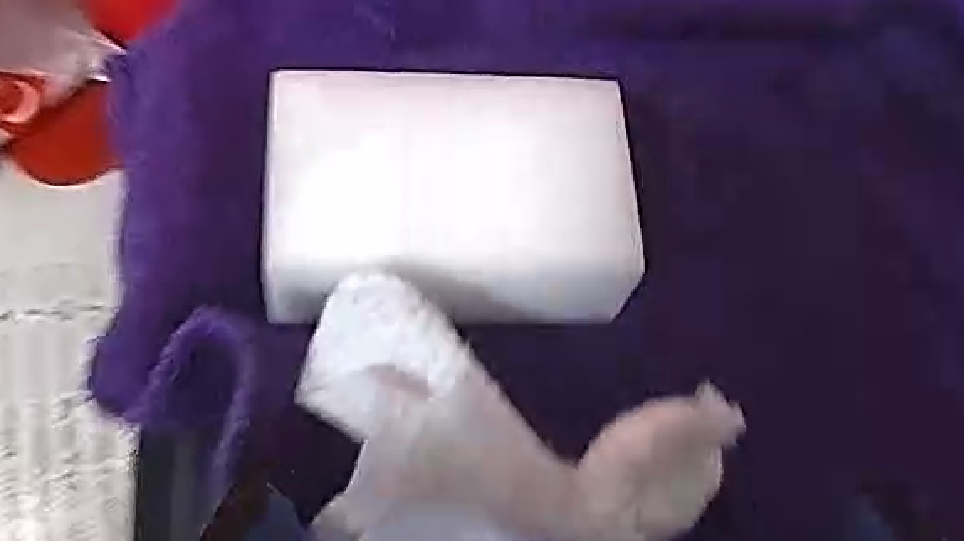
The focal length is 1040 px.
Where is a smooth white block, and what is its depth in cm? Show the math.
Pixel: (491, 190)
Endpoints: (266, 195), (635, 195)
Apparent size = 635 - 266 = 369 px
Actual size ~ 7.9 cm
Distance from the camera = focal length * actual size / apparent size = 1040 * 7.9 / 369 = 22.3 cm
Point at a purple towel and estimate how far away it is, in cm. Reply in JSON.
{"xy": [874, 168], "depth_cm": 27.0}
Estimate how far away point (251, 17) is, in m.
0.235
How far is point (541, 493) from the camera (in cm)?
18.6
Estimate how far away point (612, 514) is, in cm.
19.1
